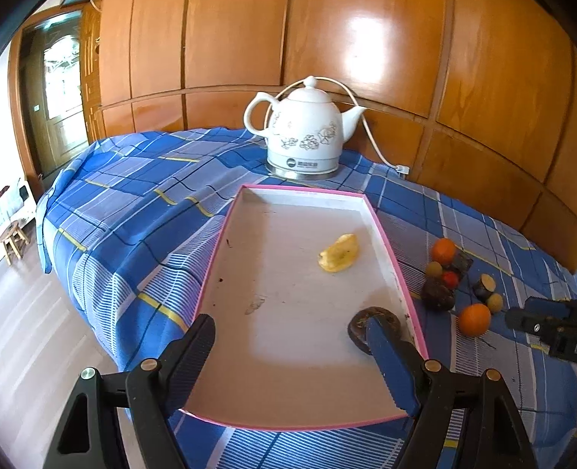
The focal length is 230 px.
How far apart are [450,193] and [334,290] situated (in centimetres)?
47.8

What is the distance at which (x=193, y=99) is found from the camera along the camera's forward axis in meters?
0.64

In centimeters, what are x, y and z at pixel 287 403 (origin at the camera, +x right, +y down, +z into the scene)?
(-0.1, 12.3, 13.8)

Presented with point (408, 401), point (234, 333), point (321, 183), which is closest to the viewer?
point (408, 401)

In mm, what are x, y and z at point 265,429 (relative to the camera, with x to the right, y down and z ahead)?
(-14, 116, 104)

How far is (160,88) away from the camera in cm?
65.5

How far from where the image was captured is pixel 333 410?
0.441ft

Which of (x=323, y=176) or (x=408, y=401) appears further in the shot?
(x=323, y=176)

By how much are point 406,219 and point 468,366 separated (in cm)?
25.2

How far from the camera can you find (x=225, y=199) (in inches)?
13.85

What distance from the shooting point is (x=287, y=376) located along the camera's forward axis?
0.511 feet

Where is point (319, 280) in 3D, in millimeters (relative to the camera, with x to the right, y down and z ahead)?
(32, 47, 235)

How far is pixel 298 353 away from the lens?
0.563 feet

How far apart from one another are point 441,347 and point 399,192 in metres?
0.33

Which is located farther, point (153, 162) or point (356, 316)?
point (153, 162)

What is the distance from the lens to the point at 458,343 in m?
0.18

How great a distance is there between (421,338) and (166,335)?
8.44 inches

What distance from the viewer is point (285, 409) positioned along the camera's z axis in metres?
0.13

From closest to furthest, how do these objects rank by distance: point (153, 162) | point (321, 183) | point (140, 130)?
point (321, 183)
point (153, 162)
point (140, 130)

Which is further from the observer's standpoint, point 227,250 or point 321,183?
point 321,183

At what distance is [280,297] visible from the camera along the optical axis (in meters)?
0.22

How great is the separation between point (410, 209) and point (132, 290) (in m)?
0.44

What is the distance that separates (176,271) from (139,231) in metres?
0.12
